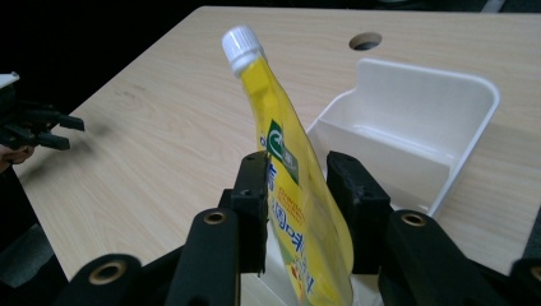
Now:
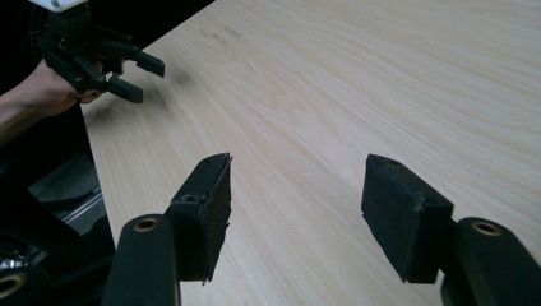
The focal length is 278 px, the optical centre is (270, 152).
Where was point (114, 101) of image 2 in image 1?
[46, 158]
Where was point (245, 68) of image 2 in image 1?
[149, 110]
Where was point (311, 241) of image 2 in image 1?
[196, 203]
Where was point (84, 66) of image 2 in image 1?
[15, 130]
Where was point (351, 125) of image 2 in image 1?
[218, 128]
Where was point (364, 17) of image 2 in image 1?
[226, 59]
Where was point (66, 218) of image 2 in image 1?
out of view
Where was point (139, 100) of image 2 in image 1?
[67, 146]
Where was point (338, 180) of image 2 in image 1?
[211, 162]
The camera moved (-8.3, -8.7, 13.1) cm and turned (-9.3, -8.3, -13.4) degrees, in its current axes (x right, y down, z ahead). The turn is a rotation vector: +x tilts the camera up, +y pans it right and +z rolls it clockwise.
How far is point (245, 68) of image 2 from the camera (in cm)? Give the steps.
Match in image 1: (149, 110)
Lens distortion: small
Without the rotation = (149, 110) rotated by (9.3, 8.3, 13.4) degrees = (208, 43)
Shift in x = 208 - 245 = -37 px
Pixels from centre = 208 - 270 = -62 px
Depth = (focal length * move right - pixels from centre * move ahead) / shift = (278 * (-8.3) - (-62) * 13.1) / (-37) = (-2307.4 - (-812.2)) / (-37) = -1495.2 / (-37) = 40.4 cm
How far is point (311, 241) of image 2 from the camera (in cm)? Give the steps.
Match in image 1: (196, 203)
Lens distortion: small
Without the rotation = (196, 203) rotated by (9.3, 8.3, 13.4) degrees = (234, 144)
Shift in y = 144 - 241 = -97 px
Pixels from centre = 144 - 152 = -8 px
Depth = (focal length * move down - pixels from centre * move ahead) / shift = (278 * (-8.7) - (-8) * 13.1) / (-97) = (-2418.6 - (-104.8)) / (-97) = -2313.8 / (-97) = 23.9 cm
